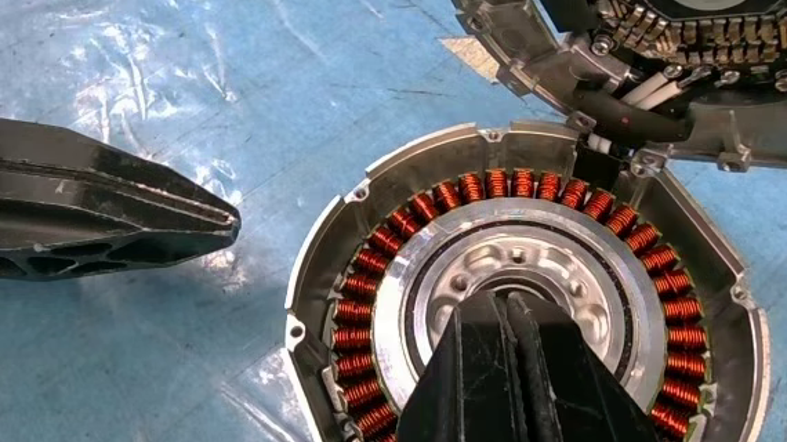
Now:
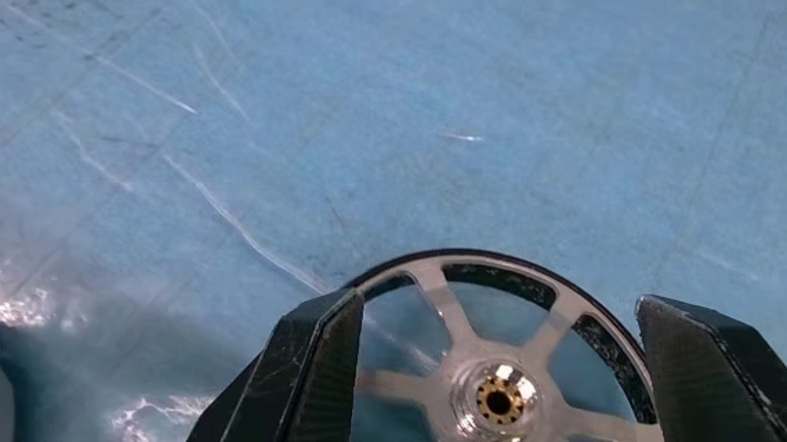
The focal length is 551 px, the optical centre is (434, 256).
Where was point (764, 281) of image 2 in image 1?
out of view
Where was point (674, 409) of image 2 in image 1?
on the gripper
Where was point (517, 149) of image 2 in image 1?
out of view
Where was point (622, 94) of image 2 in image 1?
out of view
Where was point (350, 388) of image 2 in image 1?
on the gripper
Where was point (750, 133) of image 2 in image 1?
out of view
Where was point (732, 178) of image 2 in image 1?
out of view
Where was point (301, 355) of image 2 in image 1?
on the gripper
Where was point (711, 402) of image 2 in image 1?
on the gripper
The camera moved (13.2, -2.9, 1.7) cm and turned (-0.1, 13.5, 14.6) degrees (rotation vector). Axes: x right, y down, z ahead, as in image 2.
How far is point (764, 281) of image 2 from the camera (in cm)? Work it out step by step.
In image 1: out of view, so can't triangulate
Estimated depth ~ 15.9 cm
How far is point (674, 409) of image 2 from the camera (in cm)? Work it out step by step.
In image 1: it moves with the camera, so can't triangulate
Estimated depth ~ 9.0 cm
